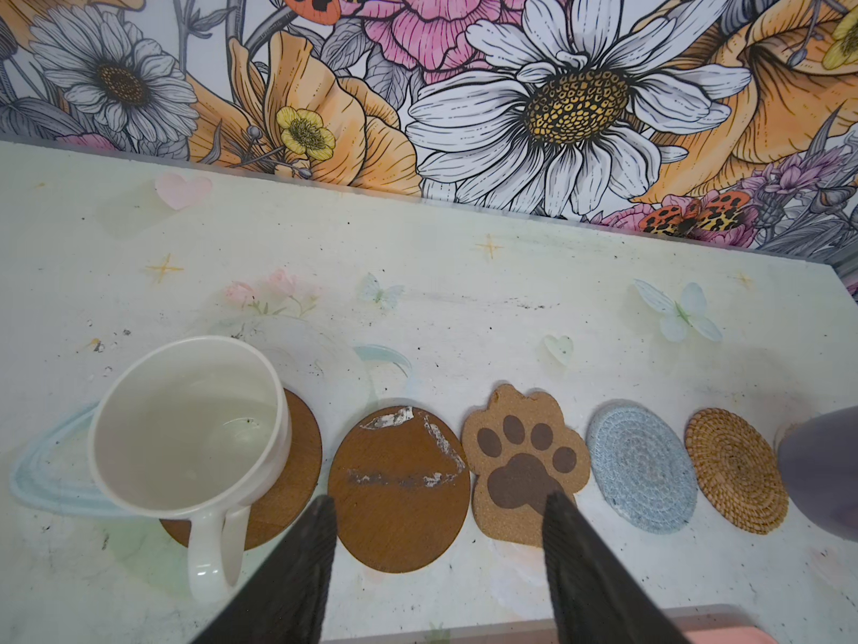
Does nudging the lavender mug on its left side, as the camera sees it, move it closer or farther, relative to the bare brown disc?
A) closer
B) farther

B)

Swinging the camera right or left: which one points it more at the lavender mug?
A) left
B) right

B)

